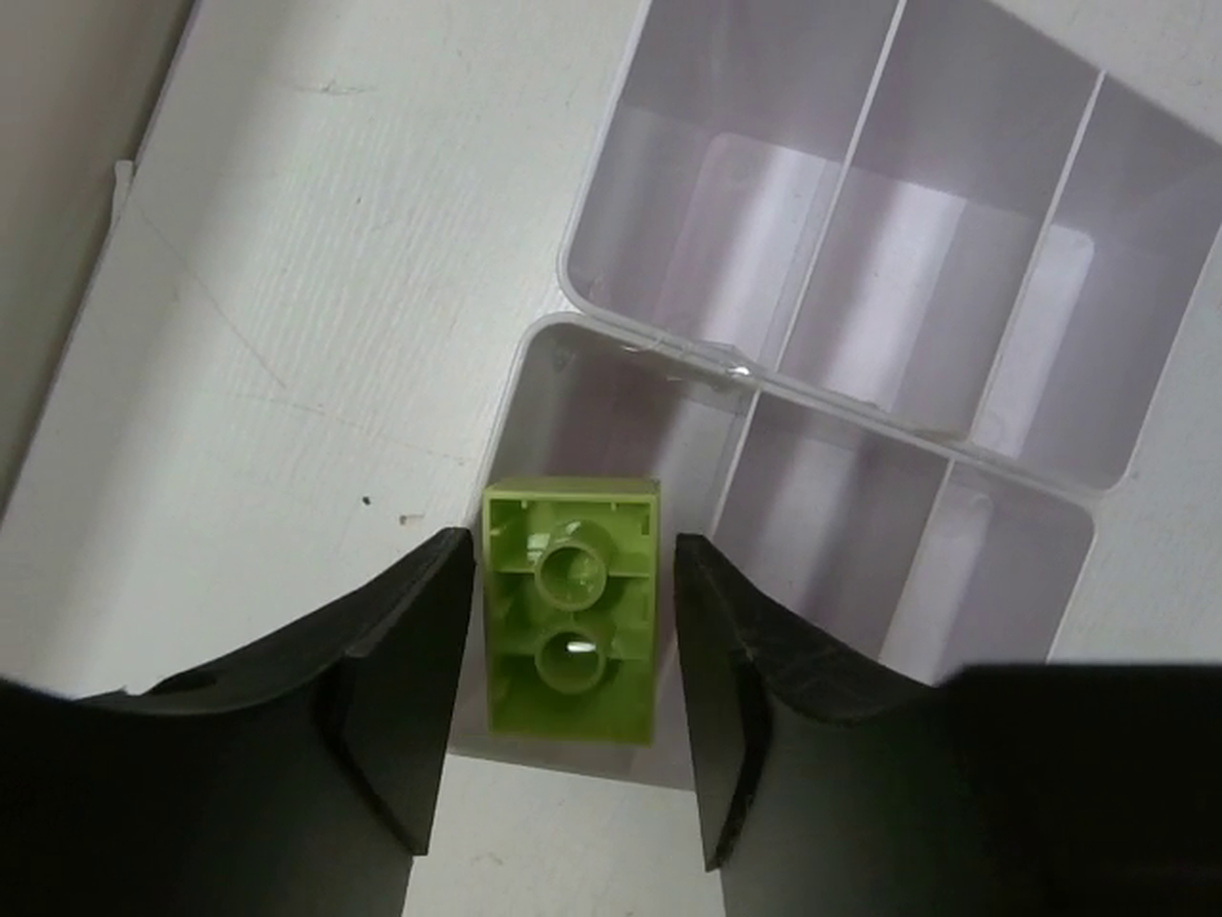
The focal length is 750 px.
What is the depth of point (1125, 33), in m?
0.253
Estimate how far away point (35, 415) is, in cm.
32.8
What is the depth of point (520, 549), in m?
0.135
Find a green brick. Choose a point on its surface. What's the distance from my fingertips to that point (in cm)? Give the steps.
Where the fingertips would meet: at (569, 550), depth ~ 14.9 cm
Green brick: at (569, 543), depth ~ 12.5 cm
Forward = object depth - fingertip depth = 12.5 - 14.9 = -2.4 cm
Right of the fingertips ~ 0.1 cm
Down from the fingertips ~ -0.4 cm
Distance = sqrt(forward**2 + right**2 + down**2) = sqrt((-2.4)**2 + 0.1**2 + (-0.4)**2) = 2.4 cm
